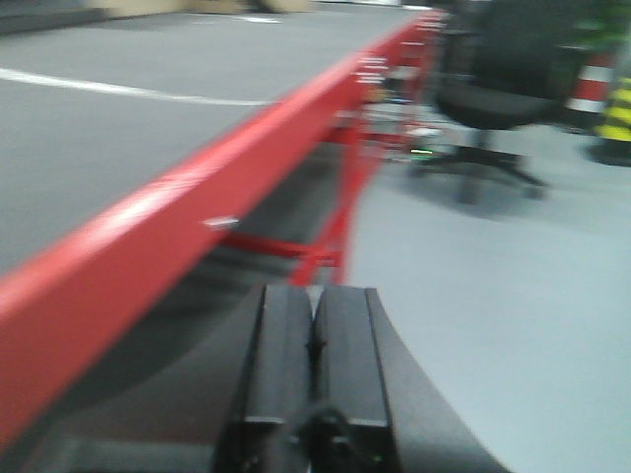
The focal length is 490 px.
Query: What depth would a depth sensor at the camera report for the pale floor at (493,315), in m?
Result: about 1.56 m
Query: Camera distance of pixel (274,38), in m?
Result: about 1.40 m
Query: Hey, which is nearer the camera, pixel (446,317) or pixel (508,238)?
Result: pixel (446,317)
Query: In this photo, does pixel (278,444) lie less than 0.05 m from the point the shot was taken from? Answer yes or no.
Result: no
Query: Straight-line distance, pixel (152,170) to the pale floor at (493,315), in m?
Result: about 1.35 m
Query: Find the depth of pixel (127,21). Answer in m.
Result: about 1.68 m
